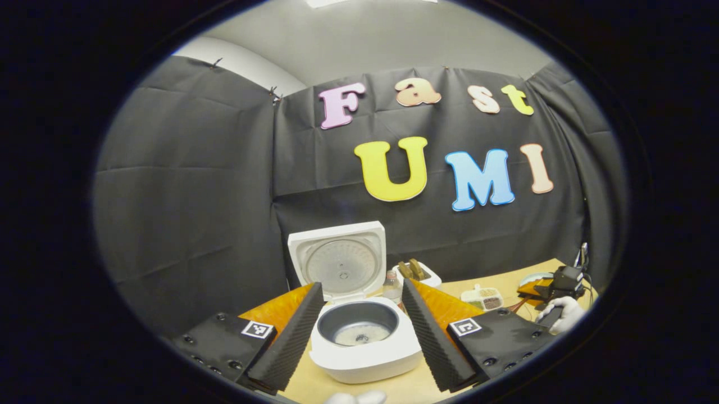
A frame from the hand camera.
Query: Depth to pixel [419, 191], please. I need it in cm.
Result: The depth is 81.9 cm.
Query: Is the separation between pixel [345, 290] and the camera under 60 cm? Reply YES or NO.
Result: YES.
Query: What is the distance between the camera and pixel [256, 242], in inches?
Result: Somewhere near 32.4 in.
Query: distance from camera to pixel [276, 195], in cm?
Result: Estimated at 101.0 cm.
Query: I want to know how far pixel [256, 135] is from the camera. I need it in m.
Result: Estimated at 0.906 m.
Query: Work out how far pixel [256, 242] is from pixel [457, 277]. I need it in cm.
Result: Straight line: 109.7 cm.
